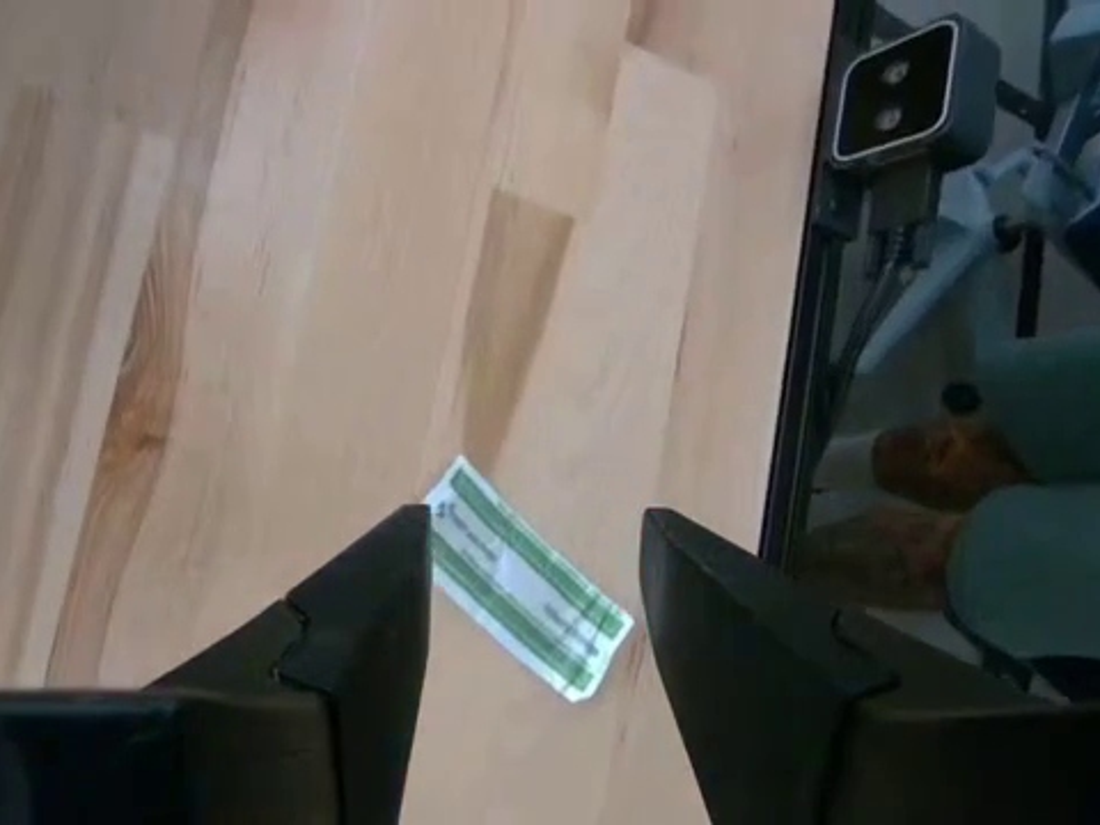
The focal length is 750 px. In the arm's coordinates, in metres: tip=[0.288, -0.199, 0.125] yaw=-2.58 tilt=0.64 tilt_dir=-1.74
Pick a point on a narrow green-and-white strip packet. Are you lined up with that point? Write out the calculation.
Narrow green-and-white strip packet: pixel (500, 571)
Going straight down, the gripper lands at: (321, 526)
Offset right in the image ≈ 0.058 m
Offset up in the image ≈ -0.015 m
Image right, in the arm's axes = (cos(yaw), sin(yaw)) = (cos(-2.58), sin(-2.58)) = (-0.846, -0.533)
Image up, in the arm's axes = (-sin(yaw), cos(yaw)) = (0.533, -0.846)
Move = offset right * image right + offset up * image up = 0.058 * (-0.846, -0.533) + (-0.015) * (0.533, -0.846) = (-0.057, -0.018) m
Target = tip + move = (0.288, -0.199) + (-0.057, -0.018) = (0.231, -0.217) m
Distance to move = sqrt((-0.057)^2 + (-0.018)^2) = 0.060 m
Lined up (within 0.02 m)? 0.060 >= 0.02, so no
